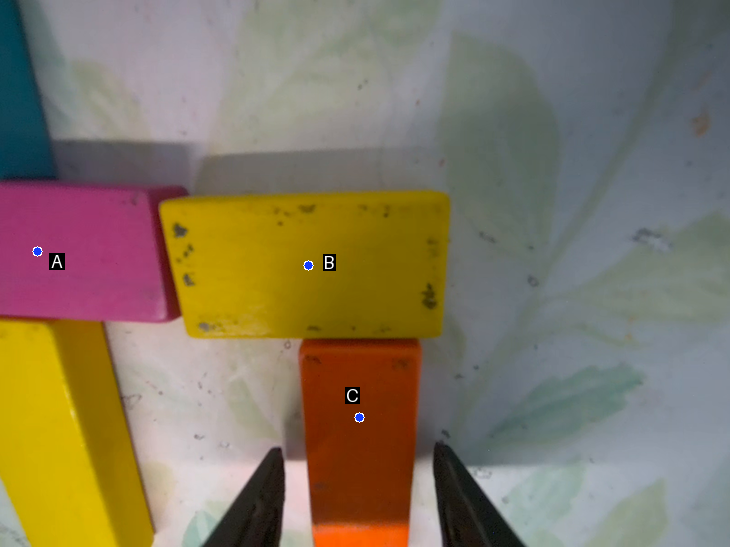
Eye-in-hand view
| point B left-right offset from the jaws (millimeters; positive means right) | -9 |
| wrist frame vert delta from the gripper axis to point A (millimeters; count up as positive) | 63 |
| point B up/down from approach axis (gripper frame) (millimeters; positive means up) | 62 |
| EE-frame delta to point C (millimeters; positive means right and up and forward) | 2, 26, -9 |
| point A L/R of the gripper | left |
